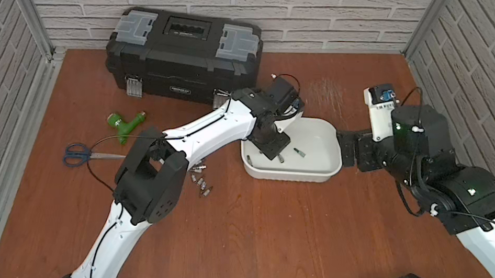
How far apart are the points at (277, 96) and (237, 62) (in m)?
0.218
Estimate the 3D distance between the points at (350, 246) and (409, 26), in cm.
71.4
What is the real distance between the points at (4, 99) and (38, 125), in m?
0.112
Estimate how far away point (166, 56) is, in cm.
98.3
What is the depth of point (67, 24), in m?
1.185
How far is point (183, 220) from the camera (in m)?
0.884
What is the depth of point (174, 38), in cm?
102.1
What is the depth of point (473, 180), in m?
0.480
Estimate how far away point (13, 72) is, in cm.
107.1
